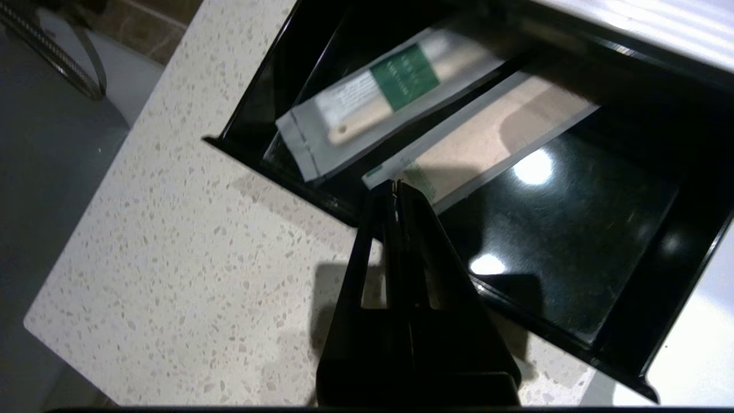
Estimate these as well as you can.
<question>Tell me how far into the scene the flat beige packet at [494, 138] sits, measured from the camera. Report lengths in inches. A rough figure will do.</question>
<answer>The flat beige packet at [494, 138] sits 7 in from the camera.</answer>
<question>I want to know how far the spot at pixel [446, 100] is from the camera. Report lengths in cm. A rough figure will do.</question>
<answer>The range from the camera to the spot at pixel [446, 100] is 19 cm.</answer>
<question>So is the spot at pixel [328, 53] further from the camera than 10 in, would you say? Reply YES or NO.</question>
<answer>NO.</answer>
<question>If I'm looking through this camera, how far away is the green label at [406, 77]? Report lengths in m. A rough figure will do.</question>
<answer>From the viewpoint of this photo, the green label at [406, 77] is 0.19 m away.</answer>
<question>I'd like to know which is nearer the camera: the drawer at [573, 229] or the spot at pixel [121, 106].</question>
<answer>Of the drawer at [573, 229] and the spot at pixel [121, 106], the one in front from the camera's view is the drawer at [573, 229].</answer>
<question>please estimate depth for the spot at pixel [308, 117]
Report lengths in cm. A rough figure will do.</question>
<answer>The camera is separated from the spot at pixel [308, 117] by 20 cm.</answer>
